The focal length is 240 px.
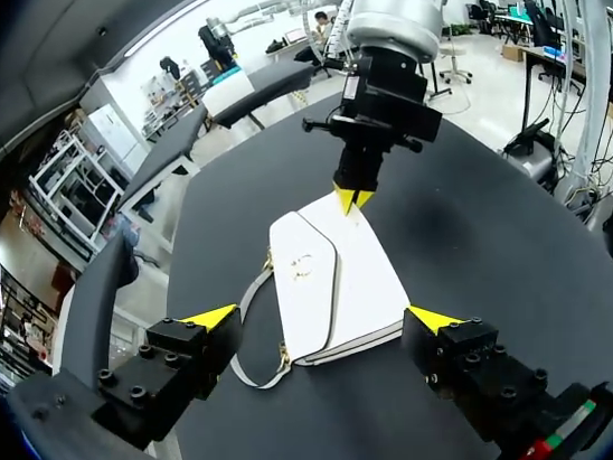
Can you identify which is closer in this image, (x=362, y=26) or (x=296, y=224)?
(x=362, y=26)

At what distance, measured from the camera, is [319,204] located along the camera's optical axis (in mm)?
317

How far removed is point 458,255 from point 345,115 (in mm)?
212

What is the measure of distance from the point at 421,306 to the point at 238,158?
636 mm

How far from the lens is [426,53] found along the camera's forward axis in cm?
15.8

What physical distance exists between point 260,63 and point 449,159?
511.7 cm

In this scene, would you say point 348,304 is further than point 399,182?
No

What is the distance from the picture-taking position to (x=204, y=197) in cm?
62.2

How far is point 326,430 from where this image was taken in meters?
0.190

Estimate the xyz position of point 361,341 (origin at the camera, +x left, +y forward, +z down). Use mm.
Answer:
(-50, 199, 105)

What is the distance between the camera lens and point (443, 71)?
6.747 feet

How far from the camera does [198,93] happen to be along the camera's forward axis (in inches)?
158.15

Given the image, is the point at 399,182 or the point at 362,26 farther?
the point at 399,182

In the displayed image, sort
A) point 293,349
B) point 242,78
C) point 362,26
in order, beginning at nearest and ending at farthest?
1. point 362,26
2. point 293,349
3. point 242,78

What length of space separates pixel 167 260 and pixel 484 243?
251.5 centimetres

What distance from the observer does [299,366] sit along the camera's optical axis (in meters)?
0.252

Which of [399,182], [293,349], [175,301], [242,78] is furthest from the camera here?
[242,78]

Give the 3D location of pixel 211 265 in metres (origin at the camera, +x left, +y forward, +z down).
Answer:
(0.183, 0.429, 0.069)

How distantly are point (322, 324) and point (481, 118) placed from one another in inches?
85.24

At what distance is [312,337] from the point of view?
212 mm

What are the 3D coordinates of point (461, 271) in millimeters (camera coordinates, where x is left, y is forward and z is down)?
(-184, 236, 50)

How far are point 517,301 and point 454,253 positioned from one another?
4.14 inches

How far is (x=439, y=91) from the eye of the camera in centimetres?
178.5
